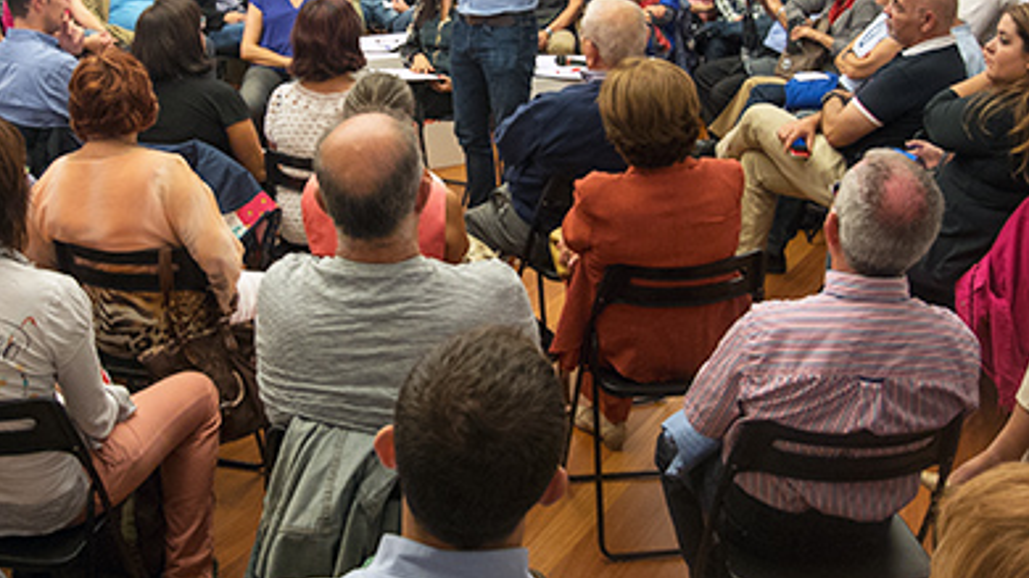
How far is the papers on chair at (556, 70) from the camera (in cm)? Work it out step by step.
Edge pixels: (534, 69), (586, 69)
Real span ≈ 25.4 cm
Span in pixels = 586 - 534 = 52 px
Focal length ≈ 1110 px
Distance from the camera = focal length * real span / span in pixels = 1110 * 25.4 / 52 = 542.2 cm
